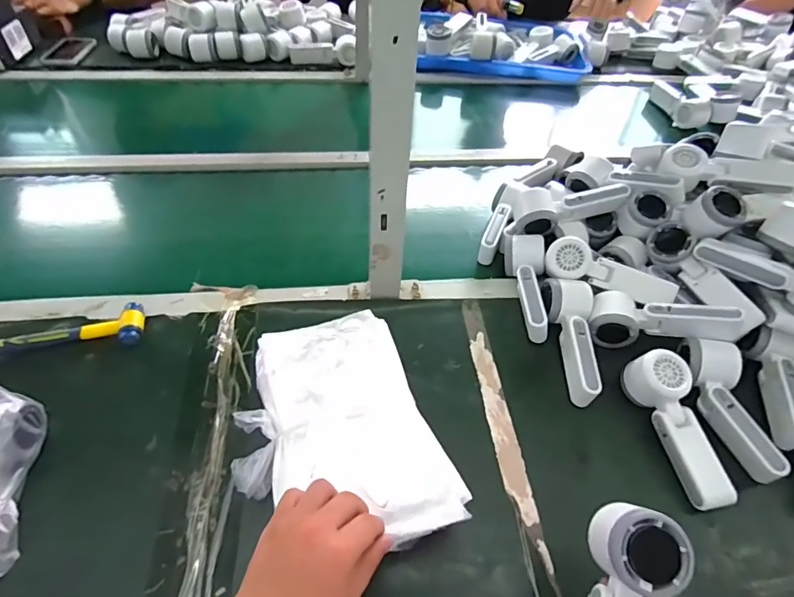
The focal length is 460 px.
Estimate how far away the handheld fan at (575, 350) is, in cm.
58.1
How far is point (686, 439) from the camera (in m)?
0.484
